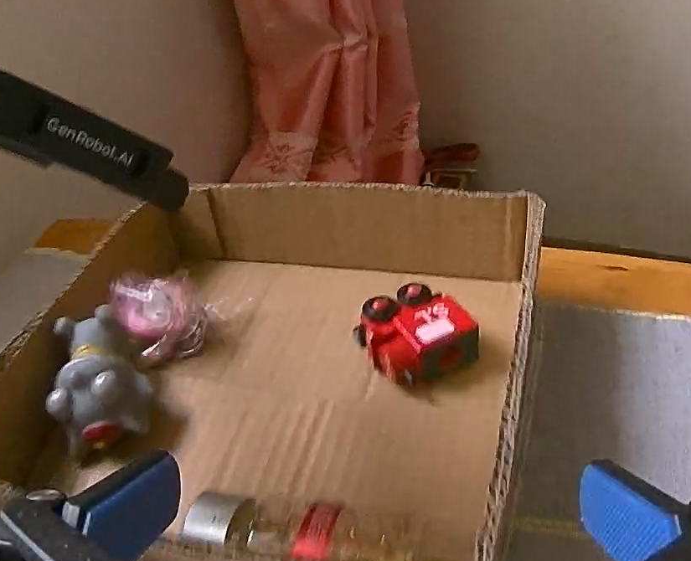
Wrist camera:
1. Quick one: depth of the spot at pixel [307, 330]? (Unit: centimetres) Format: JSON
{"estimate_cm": 37.0}
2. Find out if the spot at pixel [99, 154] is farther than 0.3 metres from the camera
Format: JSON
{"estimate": false}
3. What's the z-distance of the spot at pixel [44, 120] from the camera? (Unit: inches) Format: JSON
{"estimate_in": 6.9}
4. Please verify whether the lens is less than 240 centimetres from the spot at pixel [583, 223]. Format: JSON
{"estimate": true}
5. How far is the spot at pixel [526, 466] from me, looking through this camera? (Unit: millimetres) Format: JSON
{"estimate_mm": 291}
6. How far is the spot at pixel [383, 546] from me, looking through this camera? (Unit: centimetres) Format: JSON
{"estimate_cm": 21.3}
